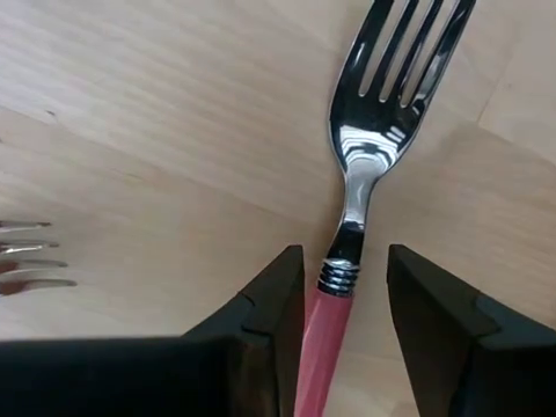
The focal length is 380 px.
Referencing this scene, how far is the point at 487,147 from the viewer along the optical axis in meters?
0.11

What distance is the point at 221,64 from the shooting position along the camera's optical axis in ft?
0.34

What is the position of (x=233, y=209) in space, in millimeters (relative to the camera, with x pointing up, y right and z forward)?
(0, -13, 111)

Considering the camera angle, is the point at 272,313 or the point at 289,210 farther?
the point at 289,210

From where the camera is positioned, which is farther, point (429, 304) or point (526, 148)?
point (526, 148)

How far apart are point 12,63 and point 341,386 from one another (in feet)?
0.44

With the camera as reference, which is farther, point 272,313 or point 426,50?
point 426,50

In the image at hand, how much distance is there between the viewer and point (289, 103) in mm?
106

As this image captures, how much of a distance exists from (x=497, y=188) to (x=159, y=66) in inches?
4.19

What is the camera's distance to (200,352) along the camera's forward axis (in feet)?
0.12

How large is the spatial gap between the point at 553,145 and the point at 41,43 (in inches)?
5.86

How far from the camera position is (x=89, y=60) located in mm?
101

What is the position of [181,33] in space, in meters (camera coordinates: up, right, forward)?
(0.046, -0.025, 0.100)

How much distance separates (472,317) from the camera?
0.208 feet

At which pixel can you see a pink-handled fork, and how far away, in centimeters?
(346, 232), 10.8 centimeters

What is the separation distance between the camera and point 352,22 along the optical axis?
4.01 inches

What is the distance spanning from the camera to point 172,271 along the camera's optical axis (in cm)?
11.5
